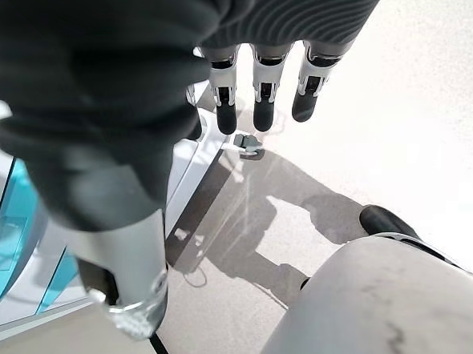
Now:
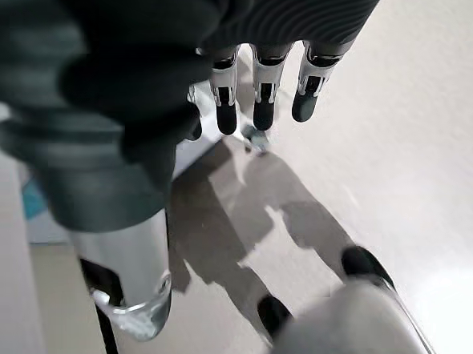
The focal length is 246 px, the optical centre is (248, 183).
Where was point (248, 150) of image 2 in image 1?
[246, 157]
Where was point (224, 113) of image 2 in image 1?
on the gripper
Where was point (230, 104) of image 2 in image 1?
on the gripper
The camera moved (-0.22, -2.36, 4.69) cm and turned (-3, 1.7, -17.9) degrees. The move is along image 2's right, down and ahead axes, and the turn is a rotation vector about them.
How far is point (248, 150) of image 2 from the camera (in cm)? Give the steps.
Same point in image 1: (246, 157)
Lens distortion: small
Without the rotation = (246, 157) rotated by (3, -1.7, 17.9) degrees = (249, 144)
Shift in y = 144 − 150 = -6 px, too small to triangulate
Estimated depth ≈ 77.9 cm
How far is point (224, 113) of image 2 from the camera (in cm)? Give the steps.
Same point in image 1: it moves with the camera, so can't triangulate
Estimated depth ≈ 15.1 cm
